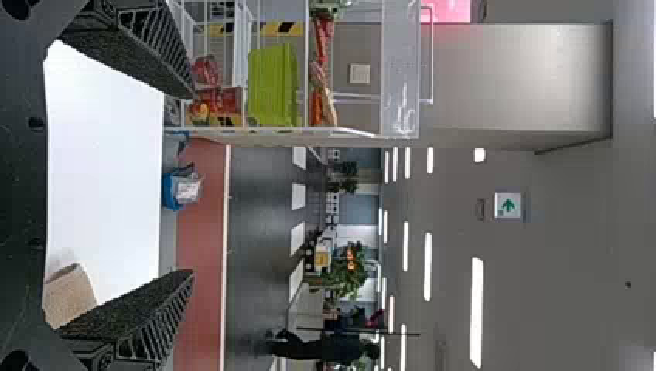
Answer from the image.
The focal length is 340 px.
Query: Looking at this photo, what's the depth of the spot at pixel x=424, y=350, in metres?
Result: 6.6
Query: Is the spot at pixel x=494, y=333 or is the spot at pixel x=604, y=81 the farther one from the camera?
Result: spot at pixel x=494, y=333
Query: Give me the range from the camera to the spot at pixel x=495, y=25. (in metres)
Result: 2.1
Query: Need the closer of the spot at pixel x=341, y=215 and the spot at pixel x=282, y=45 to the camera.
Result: spot at pixel x=282, y=45
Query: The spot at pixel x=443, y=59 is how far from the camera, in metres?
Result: 2.1
